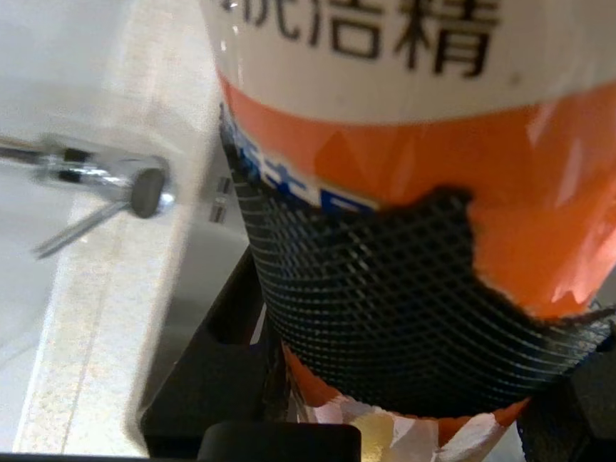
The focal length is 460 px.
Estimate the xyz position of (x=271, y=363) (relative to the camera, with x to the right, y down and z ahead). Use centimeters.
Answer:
(-0.7, 2.5, 8.7)

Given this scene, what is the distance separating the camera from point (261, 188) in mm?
64

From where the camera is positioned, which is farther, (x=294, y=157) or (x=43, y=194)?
(x=43, y=194)

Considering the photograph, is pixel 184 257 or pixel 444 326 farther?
pixel 184 257

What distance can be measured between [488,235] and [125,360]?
518 mm

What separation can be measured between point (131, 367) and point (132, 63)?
0.311m

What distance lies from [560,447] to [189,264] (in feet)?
1.456

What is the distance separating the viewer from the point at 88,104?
0.466 meters

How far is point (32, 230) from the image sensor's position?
0.467 metres

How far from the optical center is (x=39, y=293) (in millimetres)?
491

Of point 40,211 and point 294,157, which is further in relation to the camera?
point 40,211

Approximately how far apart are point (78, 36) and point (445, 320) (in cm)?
48.4

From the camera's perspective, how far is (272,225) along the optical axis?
0.219ft

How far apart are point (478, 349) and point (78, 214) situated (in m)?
0.502

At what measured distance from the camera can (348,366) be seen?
0.075 metres

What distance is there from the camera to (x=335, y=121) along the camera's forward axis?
0.051 meters

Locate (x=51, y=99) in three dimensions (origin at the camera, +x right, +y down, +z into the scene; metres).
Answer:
(-0.232, -0.120, 0.443)

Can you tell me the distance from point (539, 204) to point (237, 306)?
0.211ft

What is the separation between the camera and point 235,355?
0.087m

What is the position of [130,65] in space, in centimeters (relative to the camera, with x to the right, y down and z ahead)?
(-17.7, -16.7, 48.1)

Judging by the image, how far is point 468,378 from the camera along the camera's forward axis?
71 millimetres
